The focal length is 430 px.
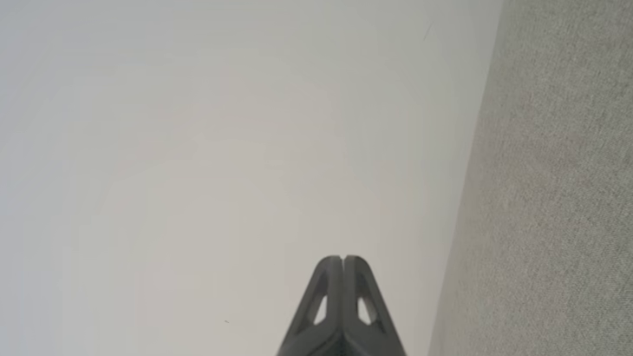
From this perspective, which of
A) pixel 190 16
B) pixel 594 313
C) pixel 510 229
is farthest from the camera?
pixel 190 16

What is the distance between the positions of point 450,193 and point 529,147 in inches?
14.08

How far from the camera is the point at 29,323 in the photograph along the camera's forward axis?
2.159 feet

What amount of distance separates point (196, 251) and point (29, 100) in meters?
0.279

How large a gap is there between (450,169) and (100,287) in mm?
536

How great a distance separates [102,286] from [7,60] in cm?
32.4

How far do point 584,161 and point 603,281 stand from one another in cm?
5.7

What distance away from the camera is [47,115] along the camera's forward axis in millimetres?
537

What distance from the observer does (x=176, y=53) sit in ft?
1.699

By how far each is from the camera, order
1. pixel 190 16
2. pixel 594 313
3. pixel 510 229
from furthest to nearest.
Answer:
pixel 190 16, pixel 510 229, pixel 594 313

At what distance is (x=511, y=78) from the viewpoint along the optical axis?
0.286 metres

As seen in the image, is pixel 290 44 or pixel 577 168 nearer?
pixel 577 168

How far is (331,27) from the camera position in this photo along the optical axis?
515 millimetres

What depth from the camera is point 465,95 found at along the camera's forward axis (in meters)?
0.552

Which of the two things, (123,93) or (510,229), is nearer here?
(510,229)

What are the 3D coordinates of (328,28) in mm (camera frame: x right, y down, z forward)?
(14, -177, 515)

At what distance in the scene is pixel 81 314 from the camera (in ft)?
2.149

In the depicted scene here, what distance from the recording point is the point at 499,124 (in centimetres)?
30.5

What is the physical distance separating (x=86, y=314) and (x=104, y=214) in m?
0.181

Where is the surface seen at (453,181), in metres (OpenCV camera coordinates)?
(0.193, 0.005, 0.597)

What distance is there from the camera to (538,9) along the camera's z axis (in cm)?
25.4

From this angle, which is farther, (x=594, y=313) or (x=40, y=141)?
(x=40, y=141)

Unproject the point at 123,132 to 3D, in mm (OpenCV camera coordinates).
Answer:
(-241, -56, 550)
